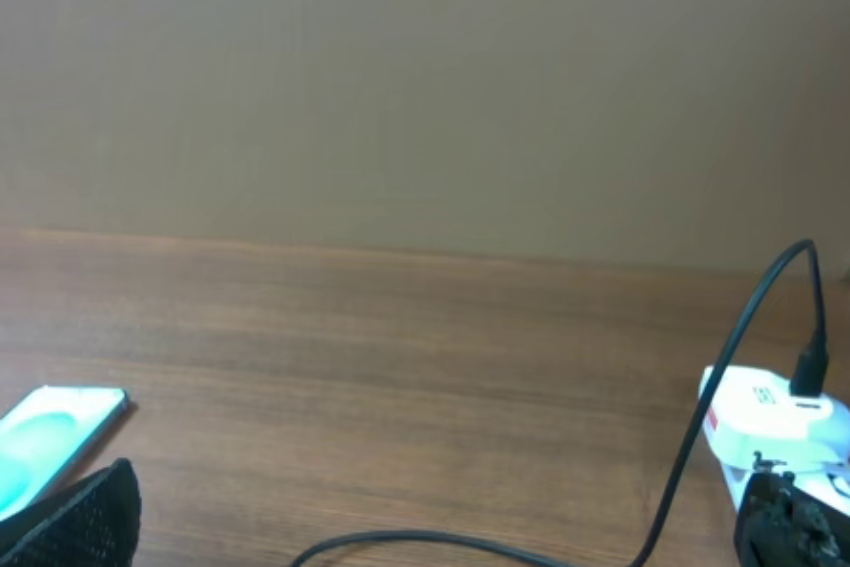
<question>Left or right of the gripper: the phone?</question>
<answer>left</answer>
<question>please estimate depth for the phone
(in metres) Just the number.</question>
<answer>0.345</answer>
